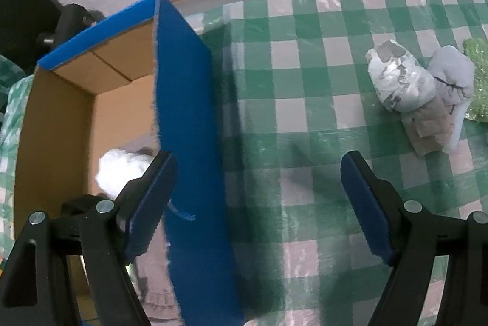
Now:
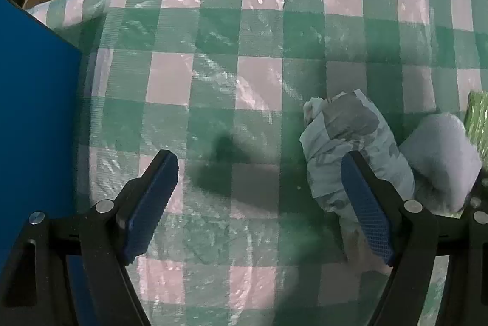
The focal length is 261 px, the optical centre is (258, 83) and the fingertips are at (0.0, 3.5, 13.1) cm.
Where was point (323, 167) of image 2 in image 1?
[384, 79]
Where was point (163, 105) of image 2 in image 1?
[284, 69]
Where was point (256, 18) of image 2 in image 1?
[328, 17]
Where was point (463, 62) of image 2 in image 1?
[455, 23]
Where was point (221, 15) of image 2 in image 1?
[307, 17]
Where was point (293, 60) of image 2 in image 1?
[353, 36]
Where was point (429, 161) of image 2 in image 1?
[443, 70]
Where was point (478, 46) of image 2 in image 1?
[463, 12]
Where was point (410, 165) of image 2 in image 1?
[430, 73]
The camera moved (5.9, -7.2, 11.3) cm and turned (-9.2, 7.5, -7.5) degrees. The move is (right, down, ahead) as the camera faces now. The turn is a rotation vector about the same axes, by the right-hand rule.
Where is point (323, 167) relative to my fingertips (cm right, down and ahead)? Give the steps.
Same point in image 1: (384, 79)
Lens distortion: large, but it has little effect on this depth
With the camera's turn undone = (384, 79) rotated by (9.2, -7.5, 7.5) degrees = (347, 52)
Shift in y = 52 - 167 = -115 px
Pixels from centre = 52 - 83 = -31 px
Depth = (focal length * move down - pixels from centre * move ahead) / shift = (261 * (-7.2) - (-31) * 11.3) / (-115) = (-1879.2 - (-350.3)) / (-115) = -1528.9 / (-115) = 13.3 cm
Right of the camera ~ 3.6 cm
Down from the camera ~ 4.6 cm
From the fingertips = (right, down, depth) - fingertips = (3.6, 4.6, 13.3) - (0.0, 3.5, 13.1) = (3.6, 1.1, 0.2) cm
Is that point where the fingertips would close? maybe
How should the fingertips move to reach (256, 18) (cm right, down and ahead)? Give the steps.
Same point in image 1: (328, 17)
Lens distortion: too large to triangulate
Estimated depth ~ 18.0 cm
Right of the camera = (x - centre x) * depth / focal length = (256 - 258) * 18.0 / 261 = -0.1 cm
Down from the camera = (y - centre y) * depth / focal length = (18 - 83) * 18.0 / 261 = -4.5 cm
From the fingertips = (right, down, depth) - fingertips = (-0.1, -4.5, 18.0) - (0.0, 3.5, 13.1) = (-0.1, -8.0, 4.9) cm
Is that point where the fingertips would close? no
